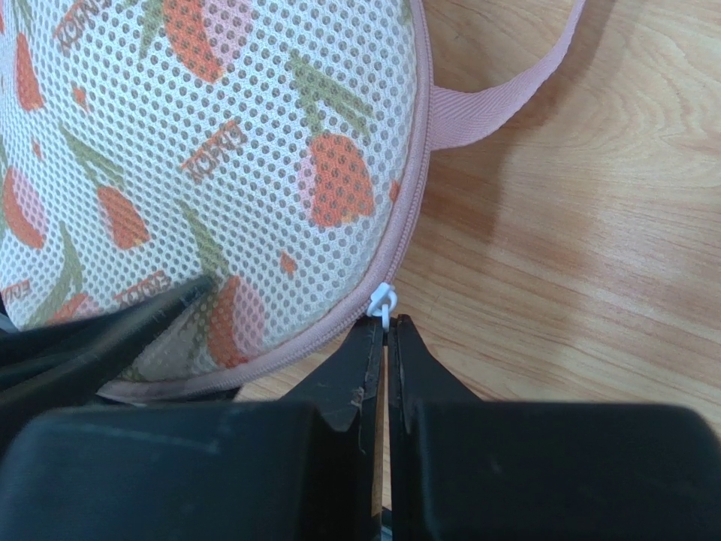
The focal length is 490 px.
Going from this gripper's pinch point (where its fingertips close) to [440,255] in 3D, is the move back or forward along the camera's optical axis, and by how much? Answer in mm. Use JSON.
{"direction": "forward", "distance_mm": 23}

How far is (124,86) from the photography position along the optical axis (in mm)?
129

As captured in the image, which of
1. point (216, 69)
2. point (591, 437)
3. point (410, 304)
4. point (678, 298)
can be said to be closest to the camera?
point (591, 437)

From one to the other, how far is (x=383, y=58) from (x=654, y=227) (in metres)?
0.098

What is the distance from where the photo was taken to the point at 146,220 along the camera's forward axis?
14.3 centimetres

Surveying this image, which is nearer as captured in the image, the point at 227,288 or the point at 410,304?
the point at 227,288

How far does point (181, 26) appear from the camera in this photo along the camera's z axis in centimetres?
12.0

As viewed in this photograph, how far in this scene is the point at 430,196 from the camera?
0.557 ft

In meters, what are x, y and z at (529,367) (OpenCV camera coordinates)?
(0.059, 0.034, 0.167)

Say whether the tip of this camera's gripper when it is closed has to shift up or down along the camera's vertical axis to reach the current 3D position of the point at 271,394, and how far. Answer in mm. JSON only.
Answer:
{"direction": "down", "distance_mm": 36}

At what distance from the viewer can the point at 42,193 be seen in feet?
0.504

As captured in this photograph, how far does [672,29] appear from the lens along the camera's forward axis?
0.437 ft

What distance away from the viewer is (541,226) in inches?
6.18

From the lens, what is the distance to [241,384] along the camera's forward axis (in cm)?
14.1

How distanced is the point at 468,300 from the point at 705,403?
8.2 centimetres

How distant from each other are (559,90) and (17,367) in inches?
6.54

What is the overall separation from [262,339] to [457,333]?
0.242 ft

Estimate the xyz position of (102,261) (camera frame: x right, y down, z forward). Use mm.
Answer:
(-78, -3, 152)

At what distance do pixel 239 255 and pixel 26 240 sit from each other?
0.256ft

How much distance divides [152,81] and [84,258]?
2.43 inches

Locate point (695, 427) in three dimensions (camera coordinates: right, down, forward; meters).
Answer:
(0.024, 0.011, 0.032)

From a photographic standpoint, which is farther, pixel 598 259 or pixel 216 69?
pixel 598 259

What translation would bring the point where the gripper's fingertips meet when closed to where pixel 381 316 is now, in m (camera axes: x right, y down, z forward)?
(-0.003, -0.004, -0.018)

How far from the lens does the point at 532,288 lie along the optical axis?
162 mm

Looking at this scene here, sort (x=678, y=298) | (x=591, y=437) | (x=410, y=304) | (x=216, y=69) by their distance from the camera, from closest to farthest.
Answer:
(x=591, y=437) < (x=216, y=69) < (x=678, y=298) < (x=410, y=304)

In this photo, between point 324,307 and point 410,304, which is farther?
point 410,304

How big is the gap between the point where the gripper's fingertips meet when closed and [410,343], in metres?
0.035
